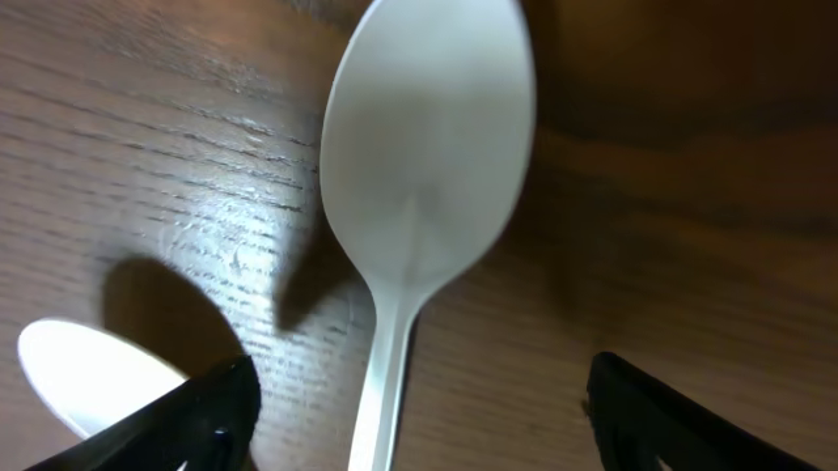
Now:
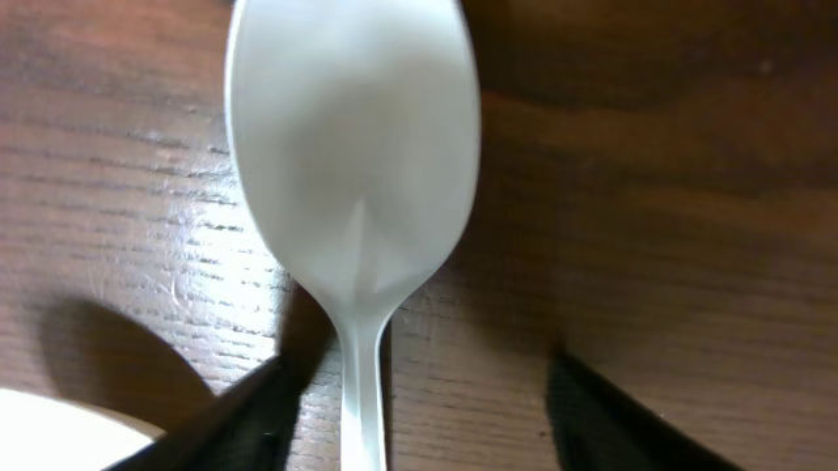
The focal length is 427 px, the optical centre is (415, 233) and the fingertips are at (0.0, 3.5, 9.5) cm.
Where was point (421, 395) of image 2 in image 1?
[432, 379]
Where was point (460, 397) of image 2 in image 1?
[465, 384]
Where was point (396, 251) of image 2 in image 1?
[440, 243]
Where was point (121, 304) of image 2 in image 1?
[183, 265]
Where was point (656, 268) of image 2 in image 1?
[652, 284]
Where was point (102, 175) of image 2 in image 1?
[193, 151]
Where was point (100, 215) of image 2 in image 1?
[182, 184]
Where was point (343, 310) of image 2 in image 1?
[386, 291]
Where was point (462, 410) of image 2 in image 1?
[465, 396]
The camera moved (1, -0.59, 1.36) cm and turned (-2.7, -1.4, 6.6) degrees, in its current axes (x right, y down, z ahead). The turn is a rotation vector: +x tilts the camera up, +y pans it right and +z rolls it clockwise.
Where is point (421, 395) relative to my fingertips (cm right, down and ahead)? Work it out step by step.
In image 1: (432, 379)
Lens distortion: small
Corrected for the turn = (432, 379) rotated by (2.7, 1.4, -6.6) degrees = (457, 354)
Shift in y = 354 - 395 = -41 px
Pixels from centre = 354 - 233 = 121 px
Depth = (focal length × move down - pixels from centre × move ahead) / shift = (427 × (-0.59) - 121 × 1.36) / (-41) = (-251.93 - 164.56) / (-41) = -416.49 / (-41) = 10.2 cm
Right of the camera = (x - centre x) × depth / focal length = (421 - 415) × 10.2 / 427 = 0.1 cm
Down from the camera = (y - centre y) × depth / focal length = (395 - 233) × 10.2 / 427 = 3.9 cm
From the fingertips = (right, down, depth) - fingertips = (0.1, 3.9, 10.2) - (0.0, 3.5, 9.5) = (0.1, 0.4, 0.7) cm
If I closed now, would that point be between the fingertips? yes
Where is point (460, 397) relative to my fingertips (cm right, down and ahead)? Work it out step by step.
In image 1: (465, 384)
Lens distortion: small
Corrected for the turn = (465, 384) rotated by (2.7, 1.4, -6.6) degrees = (490, 355)
Shift in y = 355 - 397 = -42 px
Pixels from centre = 355 - 233 = 122 px
Depth = (focal length × move down - pixels from centre × move ahead) / shift = (427 × (-0.59) - 122 × 1.36) / (-42) = (-251.93 - 165.92) / (-42) = -417.85 / (-42) = 9.9 cm
Right of the camera = (x - centre x) × depth / focal length = (460 - 415) × 9.9 / 427 = 1.0 cm
Down from the camera = (y - centre y) × depth / focal length = (397 - 233) × 9.9 / 427 = 3.8 cm
From the fingertips = (right, down, depth) - fingertips = (1.0, 3.8, 9.9) - (0.0, 3.5, 9.5) = (1.0, 0.3, 0.4) cm
If I closed now, would that point be between the fingertips? yes
